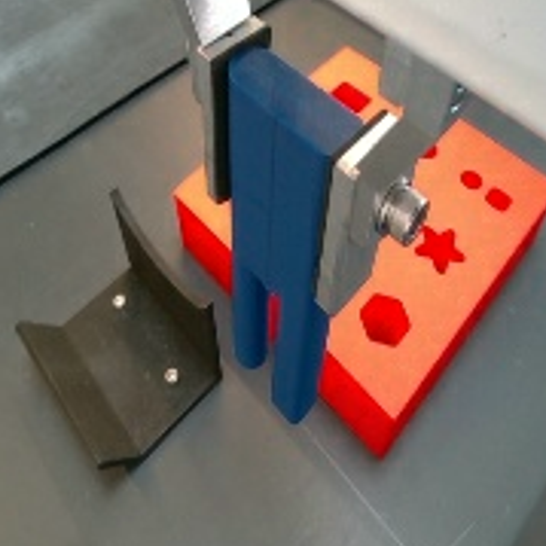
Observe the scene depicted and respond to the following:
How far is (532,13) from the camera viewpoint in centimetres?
6.4

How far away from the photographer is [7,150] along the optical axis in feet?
1.591

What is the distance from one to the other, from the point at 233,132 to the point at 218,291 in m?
0.288

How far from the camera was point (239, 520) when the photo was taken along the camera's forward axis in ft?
1.052

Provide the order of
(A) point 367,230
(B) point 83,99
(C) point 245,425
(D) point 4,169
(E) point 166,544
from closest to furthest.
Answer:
(A) point 367,230 < (E) point 166,544 < (C) point 245,425 < (D) point 4,169 < (B) point 83,99

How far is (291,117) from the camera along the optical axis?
11.8 cm

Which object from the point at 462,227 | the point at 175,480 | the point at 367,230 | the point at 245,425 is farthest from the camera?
the point at 462,227

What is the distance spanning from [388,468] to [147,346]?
19.9cm

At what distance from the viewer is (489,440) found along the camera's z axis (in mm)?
350

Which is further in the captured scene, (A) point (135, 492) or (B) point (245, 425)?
(B) point (245, 425)

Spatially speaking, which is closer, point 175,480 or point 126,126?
point 175,480

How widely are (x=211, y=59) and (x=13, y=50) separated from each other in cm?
46.2

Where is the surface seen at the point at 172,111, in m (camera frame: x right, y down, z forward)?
(-0.113, -0.135, 0.542)

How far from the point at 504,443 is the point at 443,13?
1.101 feet

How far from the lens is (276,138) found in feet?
0.400

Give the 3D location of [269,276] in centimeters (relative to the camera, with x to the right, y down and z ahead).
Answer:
(-0.1, 0.1, 14.9)

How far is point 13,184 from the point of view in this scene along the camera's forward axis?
1.596 ft

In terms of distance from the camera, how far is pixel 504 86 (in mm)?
69

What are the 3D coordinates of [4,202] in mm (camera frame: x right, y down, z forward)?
(-271, -53, 473)

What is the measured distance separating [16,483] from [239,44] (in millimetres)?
311

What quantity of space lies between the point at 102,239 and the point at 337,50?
1.091ft

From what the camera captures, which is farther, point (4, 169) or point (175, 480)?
point (4, 169)

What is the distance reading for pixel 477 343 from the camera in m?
0.392
